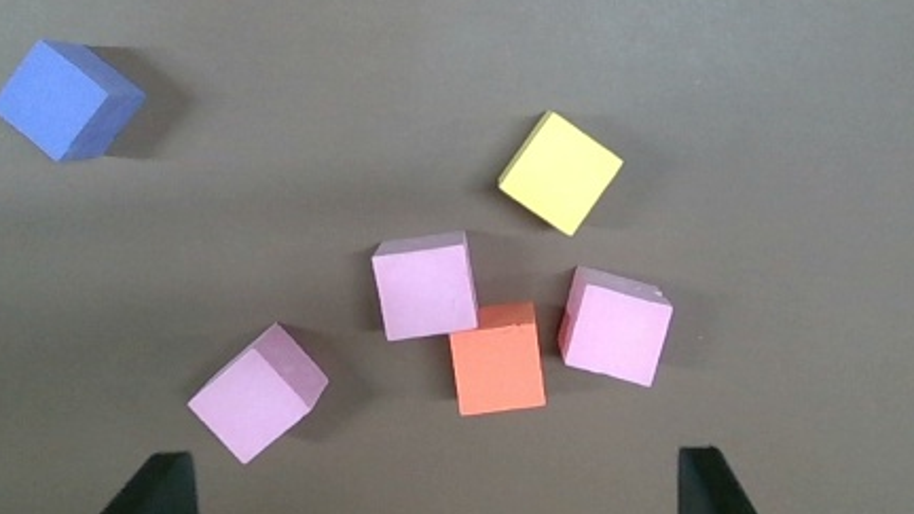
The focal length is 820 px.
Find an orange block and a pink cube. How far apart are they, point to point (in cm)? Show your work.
Orange block: pixel (496, 358), depth: about 55.9 cm
Pink cube: pixel (269, 386), depth: about 56.3 cm
Difference across the image: about 15.7 cm
Depth difference = 56.3 - 55.9 = 0.4 cm
Total distance = sqrt(difference across the image^2 + depth difference^2) = sqrt(15.7^2 + 0.4^2) = 15.7 cm
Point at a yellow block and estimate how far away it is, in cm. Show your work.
Location: (561, 170)
Edges: (522, 147), (597, 200)
Span in the image = sqrt((597 - 522)^2 + (200 - 147)^2) = 92 px
True span: about 6.1 cm
Depth = focal length * true span / span in the image = 820 * 6.1 / 92 = 54.4 cm
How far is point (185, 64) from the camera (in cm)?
60.2
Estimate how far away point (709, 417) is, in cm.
62.4
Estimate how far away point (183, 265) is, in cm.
61.6
